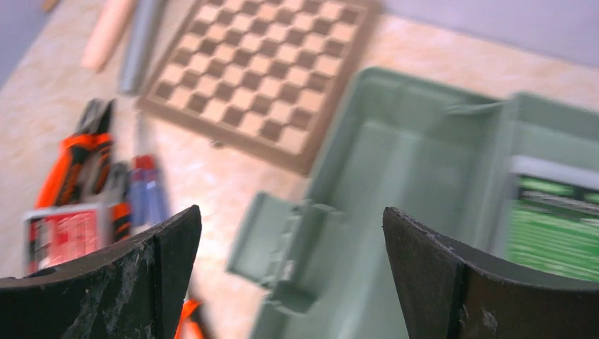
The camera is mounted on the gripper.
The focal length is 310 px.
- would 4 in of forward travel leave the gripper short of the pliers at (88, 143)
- Yes
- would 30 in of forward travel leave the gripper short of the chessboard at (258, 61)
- No
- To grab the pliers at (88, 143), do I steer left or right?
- The answer is left.
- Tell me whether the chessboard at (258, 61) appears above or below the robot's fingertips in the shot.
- The chessboard at (258, 61) appears above the robot's fingertips in the shot.
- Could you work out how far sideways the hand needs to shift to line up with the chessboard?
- Approximately 2.2 in to the left.
